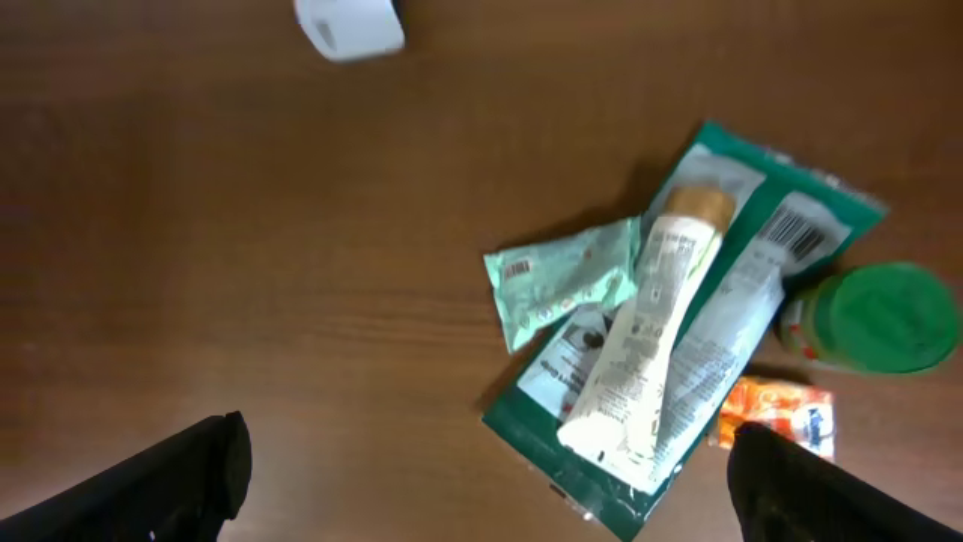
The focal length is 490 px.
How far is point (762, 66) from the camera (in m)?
0.411
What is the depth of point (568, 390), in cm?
38.2
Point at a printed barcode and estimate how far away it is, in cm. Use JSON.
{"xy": [795, 234], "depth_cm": 34.0}
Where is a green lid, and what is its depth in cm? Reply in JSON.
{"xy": [888, 315], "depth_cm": 28.7}
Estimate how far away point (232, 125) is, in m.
0.517
